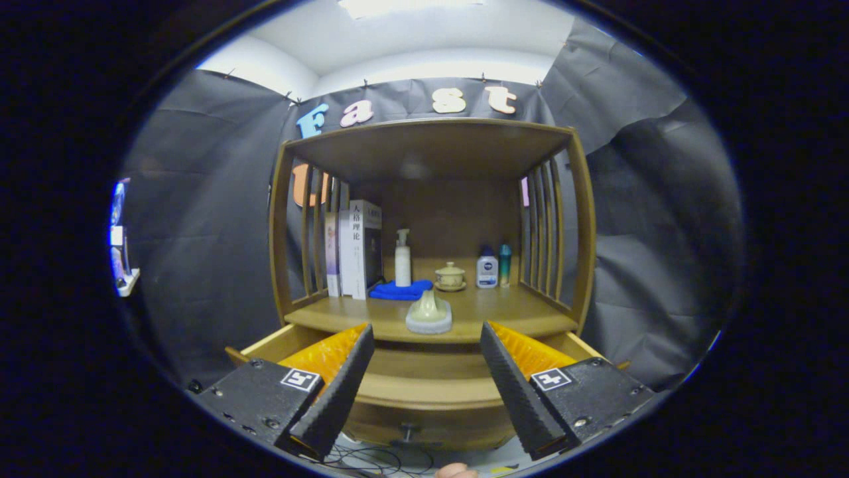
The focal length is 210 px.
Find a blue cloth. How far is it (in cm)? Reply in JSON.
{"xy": [400, 290], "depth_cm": 49.7}
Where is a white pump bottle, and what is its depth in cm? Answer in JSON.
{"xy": [402, 257], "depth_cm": 58.7}
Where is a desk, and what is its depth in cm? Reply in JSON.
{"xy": [517, 312], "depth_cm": 36.3}
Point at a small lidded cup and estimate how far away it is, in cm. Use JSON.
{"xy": [451, 277], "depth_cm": 54.0}
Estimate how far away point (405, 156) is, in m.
0.431
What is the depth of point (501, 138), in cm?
32.9
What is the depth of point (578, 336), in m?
0.249
